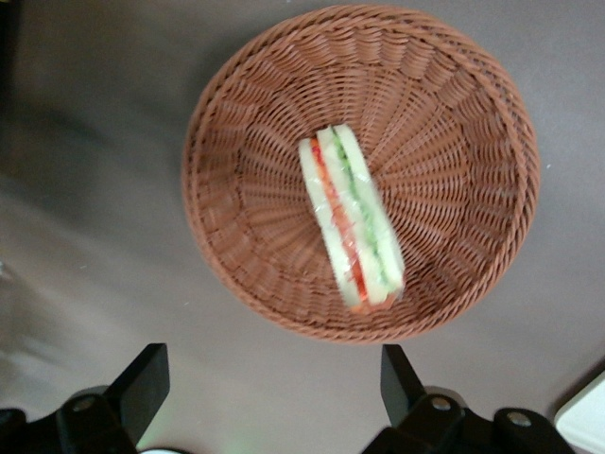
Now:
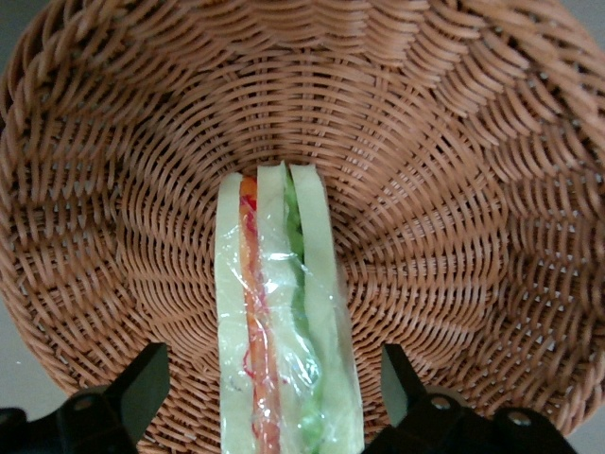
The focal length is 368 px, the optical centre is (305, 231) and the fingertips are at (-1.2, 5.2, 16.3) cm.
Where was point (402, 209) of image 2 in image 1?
[398, 137]
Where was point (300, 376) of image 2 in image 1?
[360, 217]
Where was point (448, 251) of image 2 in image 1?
[431, 155]
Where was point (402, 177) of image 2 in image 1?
[394, 119]
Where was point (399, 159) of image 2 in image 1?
[390, 110]
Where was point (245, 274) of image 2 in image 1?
[322, 182]
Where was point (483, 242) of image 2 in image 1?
[451, 146]
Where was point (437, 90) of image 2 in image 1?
[401, 69]
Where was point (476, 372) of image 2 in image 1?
[470, 228]
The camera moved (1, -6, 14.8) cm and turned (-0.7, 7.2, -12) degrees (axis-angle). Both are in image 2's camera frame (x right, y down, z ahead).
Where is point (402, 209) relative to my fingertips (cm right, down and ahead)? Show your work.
Match in image 1: (398, 137)
Lens distortion: small
Without the rotation = (398, 137) rotated by (0.7, -7.2, 12) degrees = (368, 151)
Disparity in y = 151 − 209 = -58 px
Pixels from centre = 151 − 231 = -80 px
Depth = (focal length × move down − pixels from centre × move ahead) ÷ disparity = (368 × (-6) − (-80) × 14.8) ÷ (-58) = (-2208 − (-1184)) ÷ (-58) = -1024 ÷ (-58) = 17.7 cm
Right of the camera = (x − centre x) × depth ÷ focal length = (402 − 305) × 17.7 ÷ 368 = 4.7 cm
Down from the camera = (y − centre y) × depth ÷ focal length = (209 − 231) × 17.7 ÷ 368 = -1.1 cm
From the fingertips = (right, down, depth) − fingertips = (4.7, -1.1, 17.7) − (-1.2, 5.2, 16.3) = (5.9, -6.3, 1.4) cm
Between the fingers? no
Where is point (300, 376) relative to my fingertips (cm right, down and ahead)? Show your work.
Match in image 1: (360, 217)
Lens distortion: small
Without the rotation = (360, 217) rotated by (0.7, -7.2, 12) degrees = (316, 220)
Disparity in y = 220 − 376 = -156 px
Pixels from centre = 220 − 231 = -11 px
Depth = (focal length × move down − pixels from centre × move ahead) ÷ disparity = (368 × (-6) − (-11) × 14.8) ÷ (-156) = (-2208 − (-162.8)) ÷ (-156) = -2045.2 ÷ (-156) = 13.1 cm
Right of the camera = (x − centre x) × depth ÷ focal length = (300 − 305) × 13.1 ÷ 368 = -0.2 cm
Down from the camera = (y − centre y) × depth ÷ focal length = (376 − 231) × 13.1 ÷ 368 = 5.2 cm
From the fingertips = (right, down, depth) − fingertips = (-0.2, 5.2, 13.1) − (-1.2, 5.2, 16.3) = (1.0, 0.0, -3.2) cm
Between the fingers? maybe
